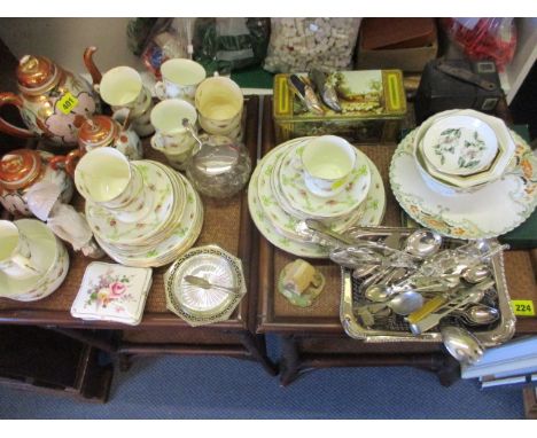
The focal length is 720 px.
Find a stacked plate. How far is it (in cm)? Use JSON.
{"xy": [302, 203], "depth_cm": 122.2}
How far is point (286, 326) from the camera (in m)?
1.25
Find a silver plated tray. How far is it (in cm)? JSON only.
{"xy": [399, 326], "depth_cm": 123.1}
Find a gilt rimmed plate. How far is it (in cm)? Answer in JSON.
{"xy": [170, 243], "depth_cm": 127.3}
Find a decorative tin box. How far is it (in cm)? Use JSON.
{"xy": [357, 104], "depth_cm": 135.8}
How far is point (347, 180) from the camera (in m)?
1.21
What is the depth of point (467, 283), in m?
1.23
